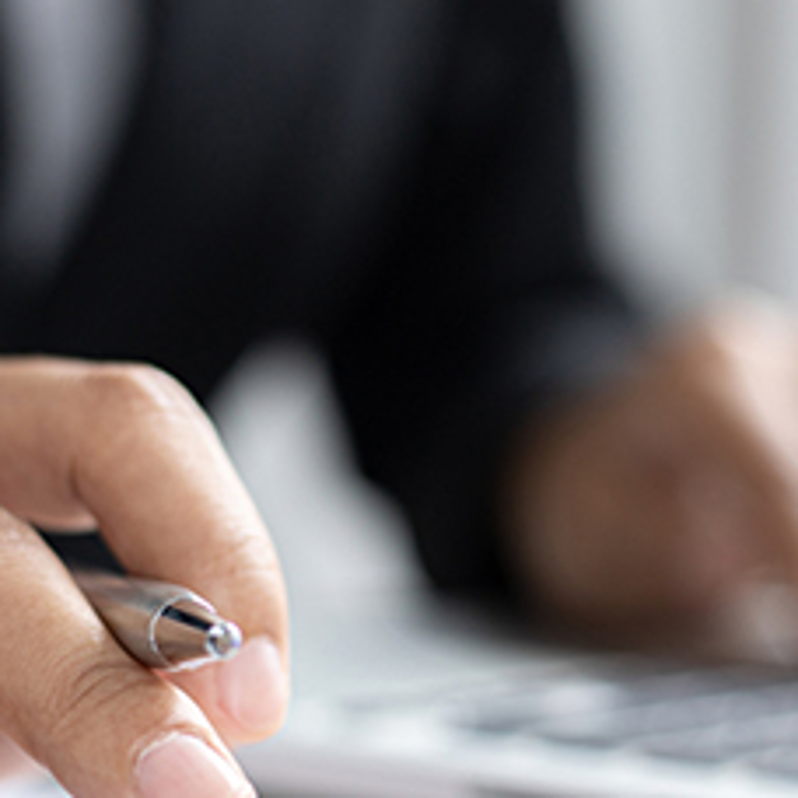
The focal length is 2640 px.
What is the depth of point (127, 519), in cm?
38.1
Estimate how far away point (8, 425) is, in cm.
39.8
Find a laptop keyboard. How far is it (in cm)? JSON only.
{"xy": [775, 726], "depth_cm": 47.1}
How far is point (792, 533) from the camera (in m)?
0.660
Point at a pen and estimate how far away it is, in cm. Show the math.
Pixel: (159, 621)
Edges: (75, 582), (232, 652)
Size in pixels = √((232 - 75)² + (652 - 582)²) = 172 px
True size ≈ 2.2 cm
Depth = focal length × true size / size in pixels = 2640 × 2.2 / 172 = 33.8 cm
